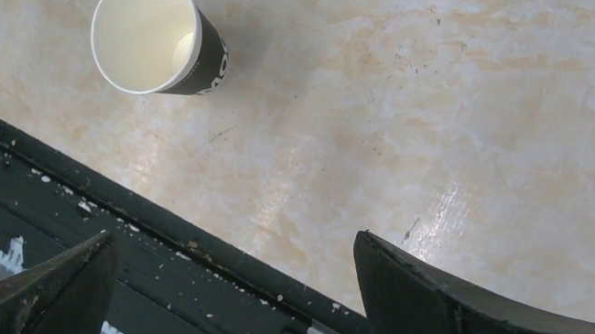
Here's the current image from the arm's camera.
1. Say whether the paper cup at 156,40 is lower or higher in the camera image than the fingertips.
higher
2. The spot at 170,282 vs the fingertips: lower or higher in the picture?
lower
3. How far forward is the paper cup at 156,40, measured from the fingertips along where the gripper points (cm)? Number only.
25.7
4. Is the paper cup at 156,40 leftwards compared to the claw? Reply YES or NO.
YES
